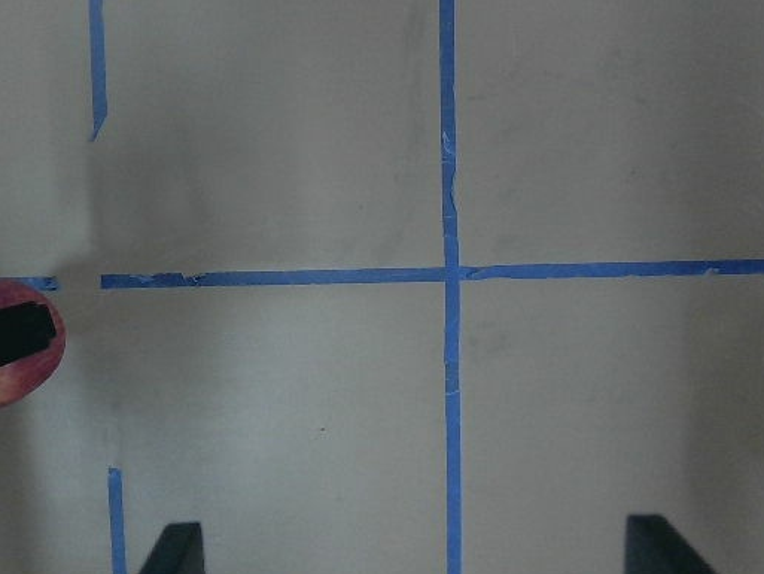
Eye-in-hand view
fingertip-to-apple distance - 329mm.
